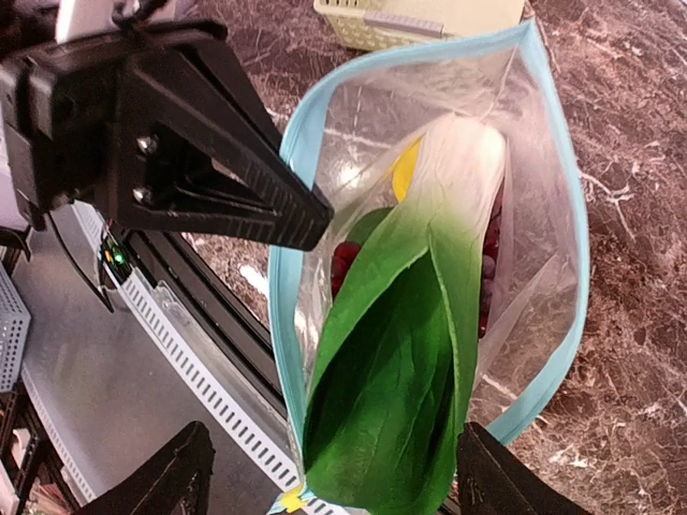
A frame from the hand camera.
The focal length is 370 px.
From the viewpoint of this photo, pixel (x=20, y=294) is 56 cm away.
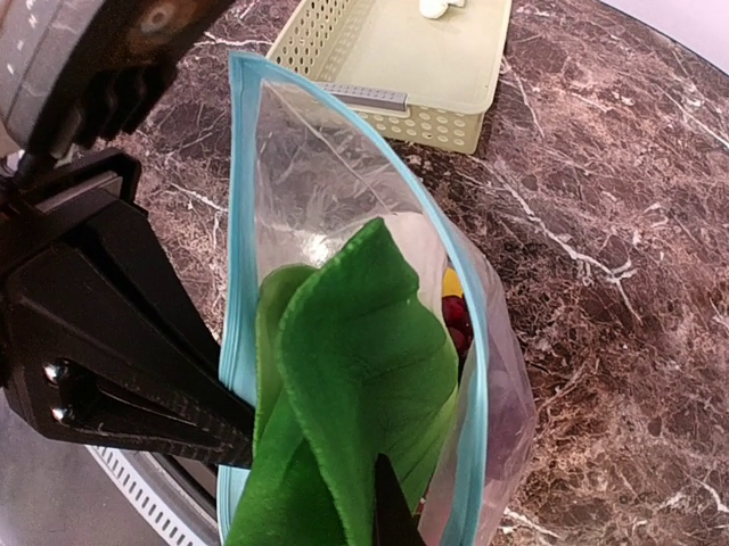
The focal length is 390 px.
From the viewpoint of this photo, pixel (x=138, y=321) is 8 cm away.
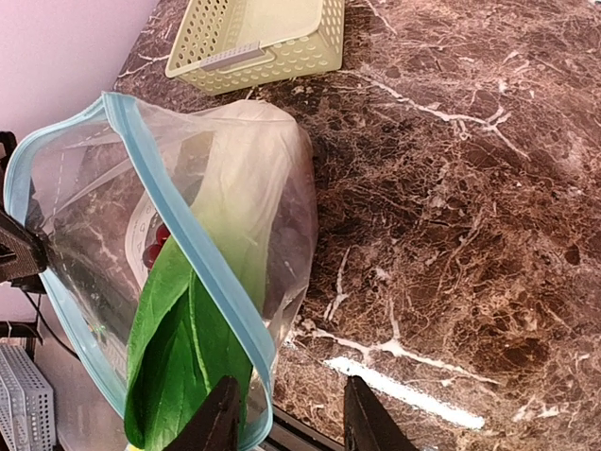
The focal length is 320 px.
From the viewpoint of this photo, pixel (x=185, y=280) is 13 cm away.
